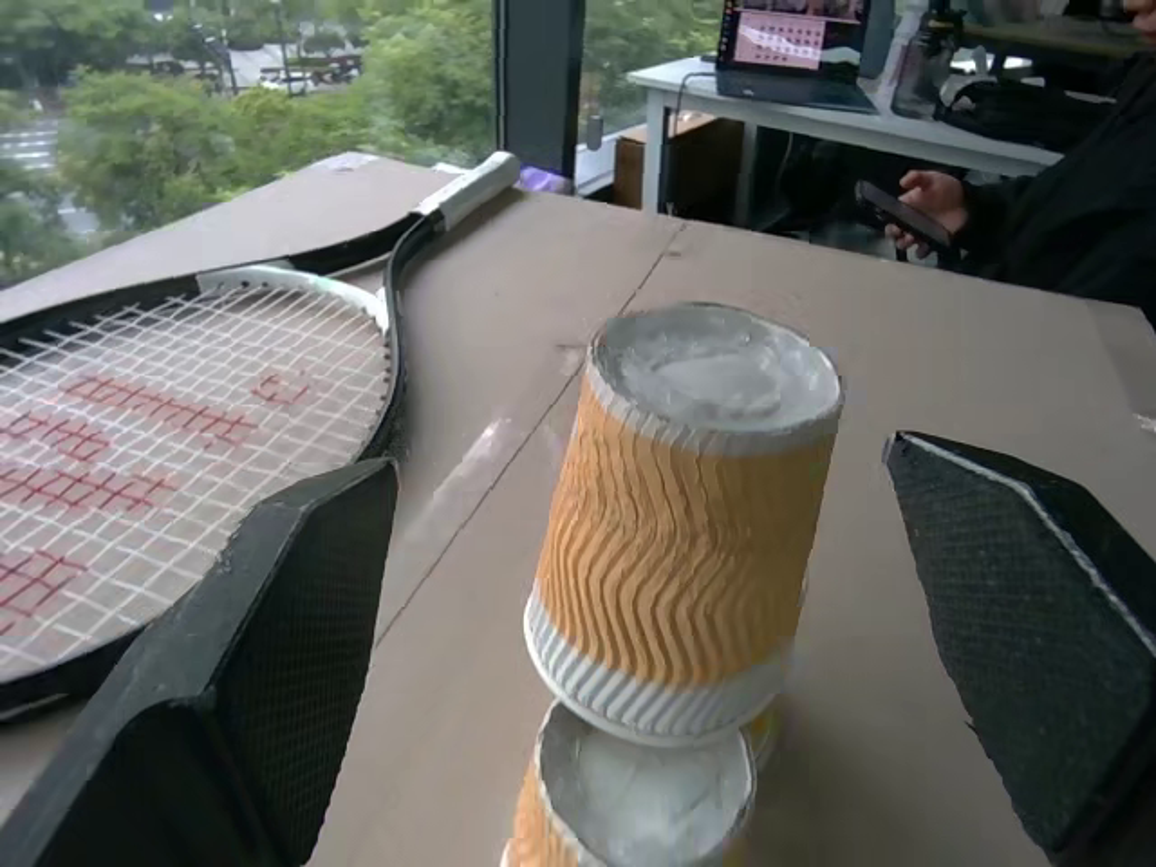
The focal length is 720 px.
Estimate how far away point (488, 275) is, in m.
0.538
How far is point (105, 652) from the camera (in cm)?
25.3
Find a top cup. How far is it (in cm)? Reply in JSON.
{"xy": [689, 513], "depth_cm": 14.1}
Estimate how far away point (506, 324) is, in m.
0.483
